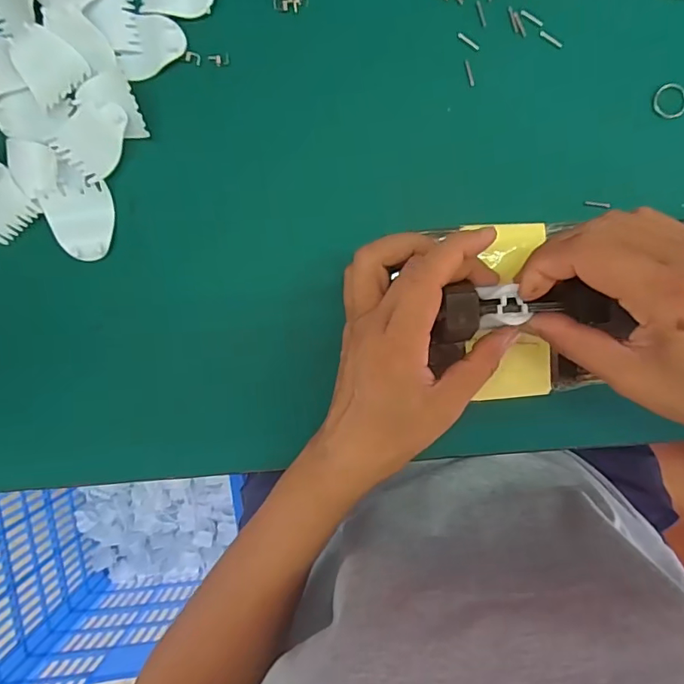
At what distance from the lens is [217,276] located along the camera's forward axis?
34.6 centimetres

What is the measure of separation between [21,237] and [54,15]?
0.435 feet

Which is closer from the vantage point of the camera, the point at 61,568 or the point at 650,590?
the point at 650,590

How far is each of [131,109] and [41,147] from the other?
0.195ft

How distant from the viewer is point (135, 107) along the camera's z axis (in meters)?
0.312

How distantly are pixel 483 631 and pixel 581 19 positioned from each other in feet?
1.139

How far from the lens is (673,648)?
195 millimetres

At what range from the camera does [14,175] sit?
0.319 metres

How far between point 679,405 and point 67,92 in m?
0.379

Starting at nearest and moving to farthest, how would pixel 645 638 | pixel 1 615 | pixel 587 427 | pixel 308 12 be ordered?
pixel 645 638
pixel 308 12
pixel 587 427
pixel 1 615

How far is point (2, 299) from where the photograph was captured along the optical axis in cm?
34.1

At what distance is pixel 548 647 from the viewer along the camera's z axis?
21.3 cm

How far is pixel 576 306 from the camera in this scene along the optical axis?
0.262 m

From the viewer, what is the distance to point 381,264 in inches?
10.82

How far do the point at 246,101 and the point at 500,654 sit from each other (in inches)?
13.15

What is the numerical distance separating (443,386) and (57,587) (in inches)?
38.69

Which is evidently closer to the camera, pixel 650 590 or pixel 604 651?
pixel 604 651

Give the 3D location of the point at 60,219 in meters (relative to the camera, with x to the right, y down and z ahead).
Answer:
(-0.171, -0.075, 0.321)

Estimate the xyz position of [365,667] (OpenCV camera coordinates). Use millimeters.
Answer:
(10, 136, 212)

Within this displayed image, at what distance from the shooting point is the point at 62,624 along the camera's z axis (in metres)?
0.933

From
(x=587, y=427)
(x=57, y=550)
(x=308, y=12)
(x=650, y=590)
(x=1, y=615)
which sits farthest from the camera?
(x=57, y=550)

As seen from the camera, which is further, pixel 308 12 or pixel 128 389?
pixel 128 389

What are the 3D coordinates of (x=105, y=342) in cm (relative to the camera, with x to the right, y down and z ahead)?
(-15.4, 0.0, 34.3)
